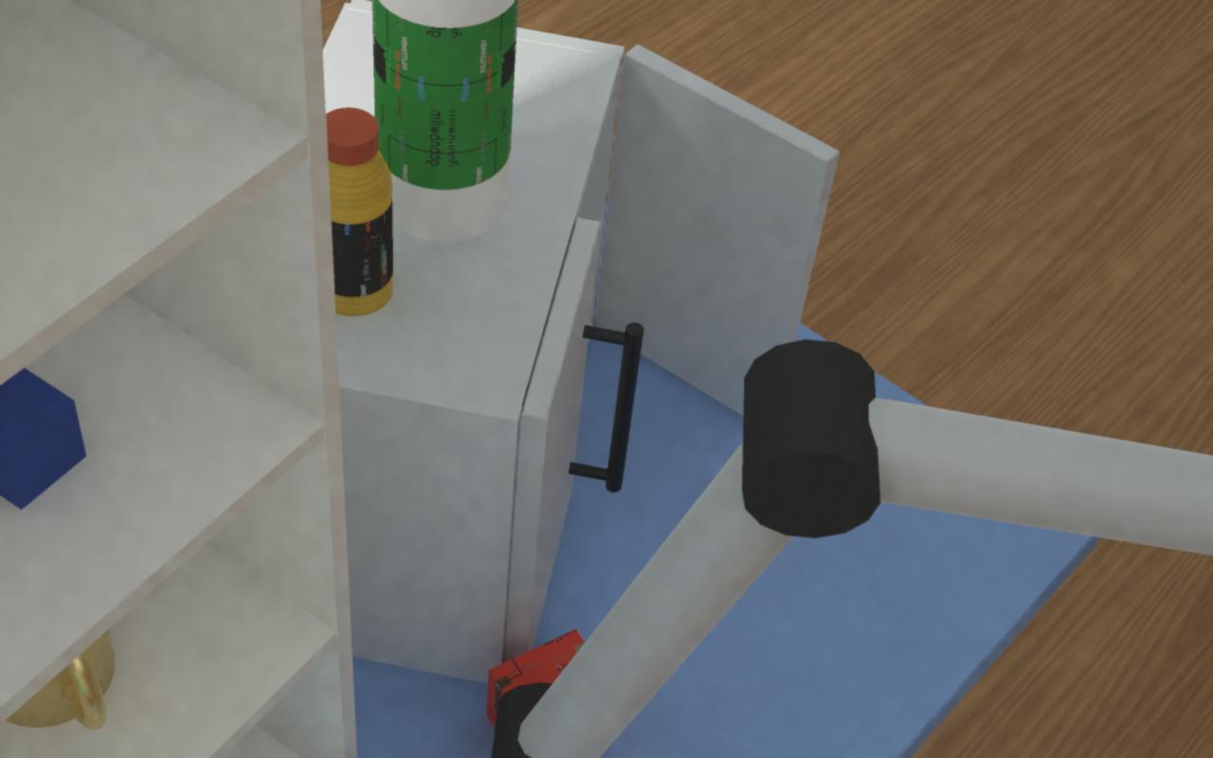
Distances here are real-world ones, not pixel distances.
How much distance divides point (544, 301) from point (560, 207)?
7.7cm

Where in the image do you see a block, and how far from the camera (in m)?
(35, 437), 0.732 m

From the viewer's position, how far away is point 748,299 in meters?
1.196

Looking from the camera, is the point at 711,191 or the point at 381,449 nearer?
the point at 381,449

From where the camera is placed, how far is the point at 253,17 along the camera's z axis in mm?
643

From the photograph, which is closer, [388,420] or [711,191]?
[388,420]

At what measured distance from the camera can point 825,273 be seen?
2.656 m

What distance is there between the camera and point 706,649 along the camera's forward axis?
44.96 inches

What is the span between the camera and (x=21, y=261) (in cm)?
61.3

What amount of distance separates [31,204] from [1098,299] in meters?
2.243

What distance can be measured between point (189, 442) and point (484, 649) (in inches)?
13.81

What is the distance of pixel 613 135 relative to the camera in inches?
46.44

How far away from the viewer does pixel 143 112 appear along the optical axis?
0.669 m

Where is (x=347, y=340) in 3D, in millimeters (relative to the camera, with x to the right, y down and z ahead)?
(-139, -21, 947)

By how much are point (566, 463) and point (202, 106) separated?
0.484 metres

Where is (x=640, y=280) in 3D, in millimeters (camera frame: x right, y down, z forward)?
(24, -70, 1256)

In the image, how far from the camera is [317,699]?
98.7cm

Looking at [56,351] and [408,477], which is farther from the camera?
[408,477]
